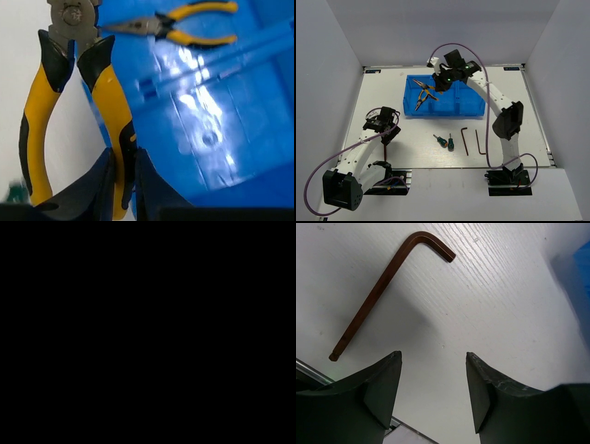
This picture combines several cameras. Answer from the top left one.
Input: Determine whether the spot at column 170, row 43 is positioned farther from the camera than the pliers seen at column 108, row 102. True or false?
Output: true
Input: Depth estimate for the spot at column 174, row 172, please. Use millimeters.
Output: Somewhere near 352 millimeters.
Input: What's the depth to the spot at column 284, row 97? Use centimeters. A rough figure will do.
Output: I'd estimate 35 centimeters.
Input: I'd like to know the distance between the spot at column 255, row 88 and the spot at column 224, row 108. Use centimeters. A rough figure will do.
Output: About 4 centimeters apart.
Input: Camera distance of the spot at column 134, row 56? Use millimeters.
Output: It's 352 millimeters away.
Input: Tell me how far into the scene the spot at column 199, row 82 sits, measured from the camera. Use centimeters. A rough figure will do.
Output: The spot at column 199, row 82 sits about 24 centimeters away.
